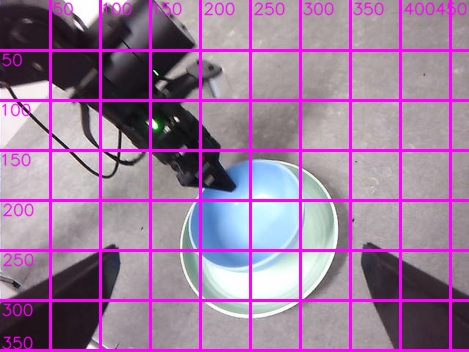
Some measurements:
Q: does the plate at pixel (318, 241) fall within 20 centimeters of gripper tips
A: no
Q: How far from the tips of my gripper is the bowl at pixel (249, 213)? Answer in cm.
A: 29.3
